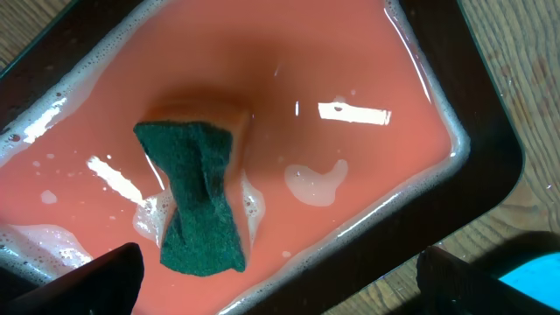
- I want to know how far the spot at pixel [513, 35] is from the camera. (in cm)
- Roughly 15.6 cm from the viewpoint.
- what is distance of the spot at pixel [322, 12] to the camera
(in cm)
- It's about 13.7 cm away.
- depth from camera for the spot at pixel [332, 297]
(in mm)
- Looks like 167 mm.
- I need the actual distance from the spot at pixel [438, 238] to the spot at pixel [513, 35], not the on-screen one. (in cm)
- About 12.0 cm.
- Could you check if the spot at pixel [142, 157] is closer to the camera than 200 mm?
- yes
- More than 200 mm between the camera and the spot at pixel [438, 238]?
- no
